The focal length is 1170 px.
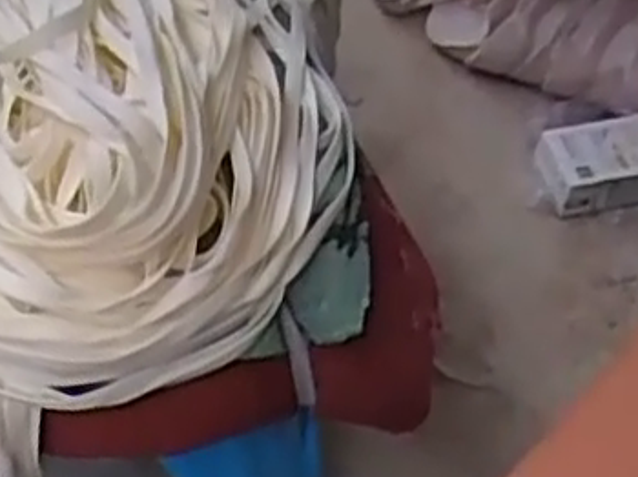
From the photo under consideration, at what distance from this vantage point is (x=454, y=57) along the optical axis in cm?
97.8

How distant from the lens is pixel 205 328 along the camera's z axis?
0.458 m

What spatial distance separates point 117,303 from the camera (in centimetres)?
44.7

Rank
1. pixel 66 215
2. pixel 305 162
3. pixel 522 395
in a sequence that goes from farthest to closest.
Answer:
1. pixel 522 395
2. pixel 305 162
3. pixel 66 215

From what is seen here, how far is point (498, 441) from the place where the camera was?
82.5 cm

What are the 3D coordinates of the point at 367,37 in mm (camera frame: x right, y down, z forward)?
(41, -170, 992)

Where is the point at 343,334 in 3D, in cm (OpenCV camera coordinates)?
(1.0, 4.1, 50.4)

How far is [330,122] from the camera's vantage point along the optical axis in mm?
518

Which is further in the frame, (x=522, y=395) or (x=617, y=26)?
(x=617, y=26)

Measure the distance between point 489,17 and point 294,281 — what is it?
53.6 cm

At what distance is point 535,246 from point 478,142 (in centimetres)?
11.7

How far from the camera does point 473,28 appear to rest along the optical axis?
0.968 metres

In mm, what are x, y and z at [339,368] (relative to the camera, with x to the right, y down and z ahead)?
(9, 57, 519)

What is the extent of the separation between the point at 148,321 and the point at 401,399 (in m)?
0.155

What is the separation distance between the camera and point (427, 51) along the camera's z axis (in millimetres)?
987

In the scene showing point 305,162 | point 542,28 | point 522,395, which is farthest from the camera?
point 542,28

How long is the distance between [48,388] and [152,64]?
5.23 inches

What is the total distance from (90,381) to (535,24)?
588mm

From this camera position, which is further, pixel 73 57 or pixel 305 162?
pixel 305 162

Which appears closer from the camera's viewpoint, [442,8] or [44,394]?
[44,394]

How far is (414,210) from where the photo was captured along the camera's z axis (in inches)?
35.98

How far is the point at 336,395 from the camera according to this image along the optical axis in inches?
20.88

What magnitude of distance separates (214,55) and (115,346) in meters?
0.134
